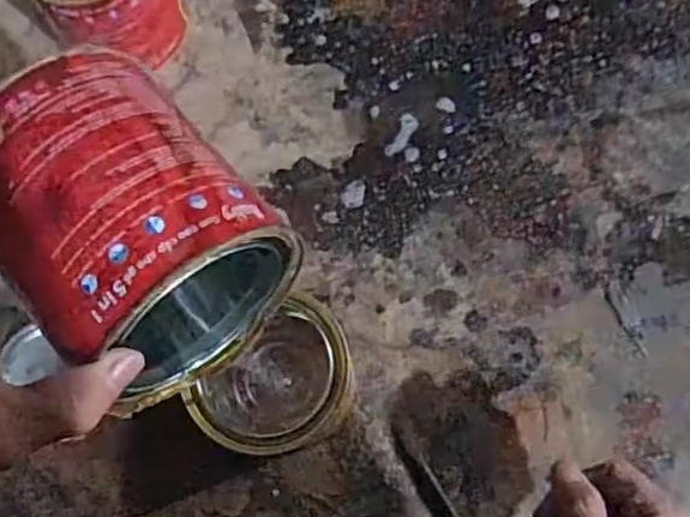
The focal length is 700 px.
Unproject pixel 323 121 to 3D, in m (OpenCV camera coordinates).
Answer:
(-0.022, -0.112, 0.620)

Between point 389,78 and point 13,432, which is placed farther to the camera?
point 389,78

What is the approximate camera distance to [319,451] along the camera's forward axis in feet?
1.81

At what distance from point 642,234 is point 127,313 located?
46.5cm

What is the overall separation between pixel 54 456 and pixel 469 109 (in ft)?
1.47

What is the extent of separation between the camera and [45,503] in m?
0.54

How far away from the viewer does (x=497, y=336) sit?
1.876 ft

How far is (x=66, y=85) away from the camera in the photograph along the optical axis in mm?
285

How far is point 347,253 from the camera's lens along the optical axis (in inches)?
23.21

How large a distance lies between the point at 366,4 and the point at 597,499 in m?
0.44

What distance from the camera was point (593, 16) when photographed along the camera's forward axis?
2.080ft

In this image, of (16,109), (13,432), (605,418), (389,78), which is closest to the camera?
(13,432)

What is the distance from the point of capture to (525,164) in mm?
606

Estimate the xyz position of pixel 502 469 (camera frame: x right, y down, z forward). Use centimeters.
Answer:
(12.1, 16.8, 54.6)

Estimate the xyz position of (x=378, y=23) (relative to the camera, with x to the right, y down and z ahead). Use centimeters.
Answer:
(2.5, -19.5, 63.7)

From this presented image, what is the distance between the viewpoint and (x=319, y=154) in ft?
2.01

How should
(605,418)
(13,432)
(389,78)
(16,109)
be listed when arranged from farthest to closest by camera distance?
(389,78) > (605,418) > (16,109) > (13,432)

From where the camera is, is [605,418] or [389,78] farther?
[389,78]

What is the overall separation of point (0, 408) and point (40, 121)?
0.11 metres

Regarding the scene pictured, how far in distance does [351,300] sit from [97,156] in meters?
0.34

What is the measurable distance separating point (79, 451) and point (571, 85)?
1.657 ft

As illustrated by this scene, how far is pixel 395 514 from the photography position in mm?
541
